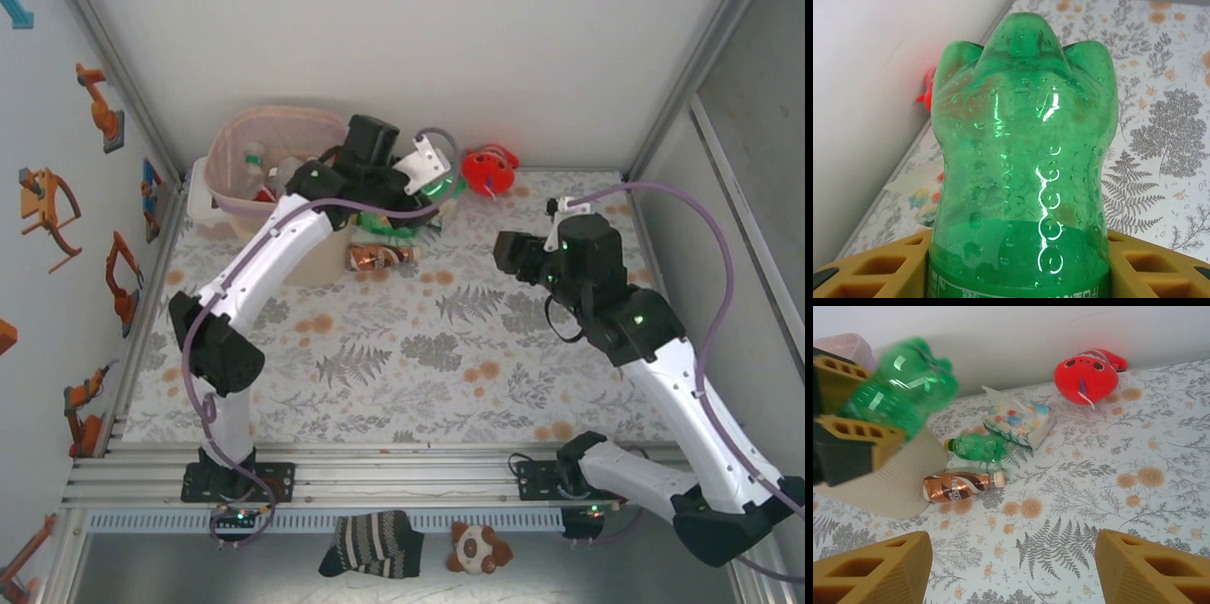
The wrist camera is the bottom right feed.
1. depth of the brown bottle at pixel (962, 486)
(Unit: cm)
Around 47.6 centimeters.
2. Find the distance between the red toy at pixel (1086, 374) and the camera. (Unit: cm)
That's 47.4 centimeters.
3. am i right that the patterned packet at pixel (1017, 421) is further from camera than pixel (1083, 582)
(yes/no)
Yes
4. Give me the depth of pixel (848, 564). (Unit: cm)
I'd estimate 6.9 centimeters.
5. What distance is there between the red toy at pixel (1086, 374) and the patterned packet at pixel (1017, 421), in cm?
Close to 16.2 centimeters.
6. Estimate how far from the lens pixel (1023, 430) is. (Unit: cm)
Around 49.9 centimeters.
